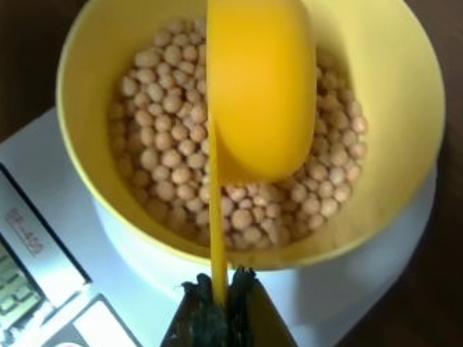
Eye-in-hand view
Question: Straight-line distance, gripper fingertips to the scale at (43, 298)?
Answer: 10.6 cm

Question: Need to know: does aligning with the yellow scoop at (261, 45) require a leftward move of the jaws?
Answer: No

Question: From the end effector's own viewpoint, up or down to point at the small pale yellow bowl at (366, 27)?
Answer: Up

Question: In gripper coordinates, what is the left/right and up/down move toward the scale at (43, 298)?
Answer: Left by 6.6 cm and down by 5.1 cm

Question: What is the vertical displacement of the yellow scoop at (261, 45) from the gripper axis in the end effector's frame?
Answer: Up by 4.9 cm

